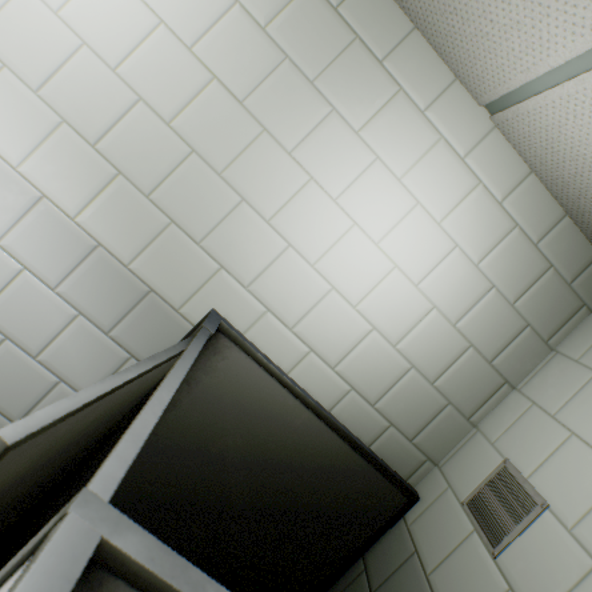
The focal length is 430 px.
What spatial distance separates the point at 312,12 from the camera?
1.55 metres

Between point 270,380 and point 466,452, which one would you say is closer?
point 270,380

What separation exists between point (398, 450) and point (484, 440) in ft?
1.24

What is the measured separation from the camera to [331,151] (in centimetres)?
164

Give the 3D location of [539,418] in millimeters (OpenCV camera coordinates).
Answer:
(983, 489, 1634)

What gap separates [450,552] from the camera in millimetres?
1550

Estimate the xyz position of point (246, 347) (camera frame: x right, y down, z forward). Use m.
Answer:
(-0.18, 0.19, 1.68)

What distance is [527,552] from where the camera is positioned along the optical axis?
131 centimetres

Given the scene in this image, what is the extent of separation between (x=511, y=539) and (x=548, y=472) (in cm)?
26

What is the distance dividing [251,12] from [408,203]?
3.01 feet

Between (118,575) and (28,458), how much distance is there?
333 mm

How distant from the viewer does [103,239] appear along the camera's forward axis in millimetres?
1698

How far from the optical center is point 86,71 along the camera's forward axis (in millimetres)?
1581

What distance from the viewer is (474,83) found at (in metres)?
1.53

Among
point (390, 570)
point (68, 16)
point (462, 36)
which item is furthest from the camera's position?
point (390, 570)

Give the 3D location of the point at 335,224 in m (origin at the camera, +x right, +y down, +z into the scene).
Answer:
(0.17, -0.29, 1.70)

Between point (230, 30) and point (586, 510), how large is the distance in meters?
2.01

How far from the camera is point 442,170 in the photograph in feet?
5.46

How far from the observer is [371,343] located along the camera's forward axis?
1.80 metres

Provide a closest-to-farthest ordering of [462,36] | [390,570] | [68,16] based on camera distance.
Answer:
[462,36] < [68,16] < [390,570]

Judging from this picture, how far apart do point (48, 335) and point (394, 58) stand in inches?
67.1

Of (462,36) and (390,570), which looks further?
(390,570)

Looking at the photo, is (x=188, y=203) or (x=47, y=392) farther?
(x=47, y=392)
